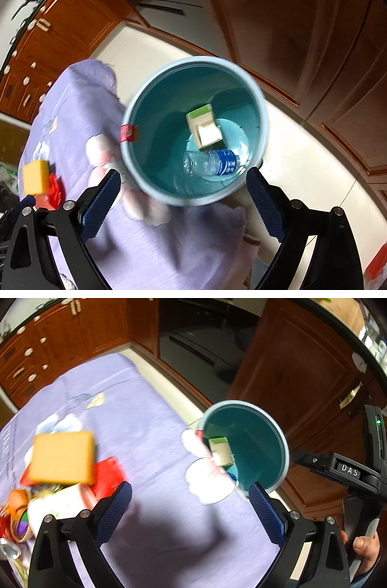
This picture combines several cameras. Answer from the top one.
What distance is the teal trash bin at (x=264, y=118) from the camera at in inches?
7.7 in
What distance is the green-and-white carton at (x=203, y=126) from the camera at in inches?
15.3 in
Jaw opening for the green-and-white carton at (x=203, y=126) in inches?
2.5 in
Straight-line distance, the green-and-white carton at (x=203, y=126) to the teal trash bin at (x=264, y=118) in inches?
7.8 in
